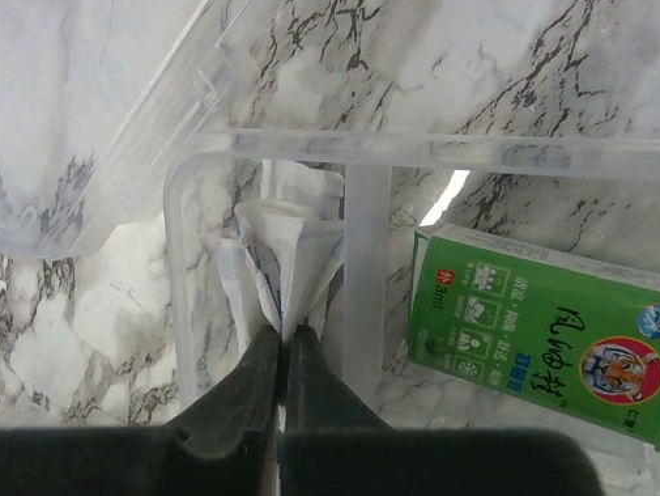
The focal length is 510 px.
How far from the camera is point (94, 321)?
206 mm

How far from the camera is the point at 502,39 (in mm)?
121

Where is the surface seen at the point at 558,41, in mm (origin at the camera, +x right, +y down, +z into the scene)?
(50, -46, 116)

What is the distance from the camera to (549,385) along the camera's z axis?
111 mm

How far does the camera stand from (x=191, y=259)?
17.6cm

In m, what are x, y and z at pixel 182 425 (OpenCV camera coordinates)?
(-0.023, 0.028, 0.078)

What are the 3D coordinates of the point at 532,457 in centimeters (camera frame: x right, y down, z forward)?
(1.3, 1.3, 3.3)

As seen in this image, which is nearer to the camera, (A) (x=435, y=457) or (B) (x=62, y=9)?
(A) (x=435, y=457)

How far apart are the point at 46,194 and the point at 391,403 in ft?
0.51

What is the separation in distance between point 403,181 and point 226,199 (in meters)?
0.06

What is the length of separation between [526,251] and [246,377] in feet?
0.22

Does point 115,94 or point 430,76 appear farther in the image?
point 115,94

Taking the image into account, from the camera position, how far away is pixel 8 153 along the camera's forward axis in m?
0.20

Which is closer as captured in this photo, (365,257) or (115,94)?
(365,257)

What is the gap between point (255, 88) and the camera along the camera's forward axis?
151 millimetres

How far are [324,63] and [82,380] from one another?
0.17 meters

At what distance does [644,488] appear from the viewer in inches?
5.07

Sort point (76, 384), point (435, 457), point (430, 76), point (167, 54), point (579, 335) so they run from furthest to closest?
point (76, 384) > point (167, 54) > point (430, 76) > point (579, 335) > point (435, 457)

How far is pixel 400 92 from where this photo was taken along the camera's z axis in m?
0.13

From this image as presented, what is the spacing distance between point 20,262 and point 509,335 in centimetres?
20.4

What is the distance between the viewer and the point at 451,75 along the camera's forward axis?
0.418 ft

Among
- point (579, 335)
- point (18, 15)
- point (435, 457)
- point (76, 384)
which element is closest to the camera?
point (435, 457)

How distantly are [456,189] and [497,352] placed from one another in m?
0.04
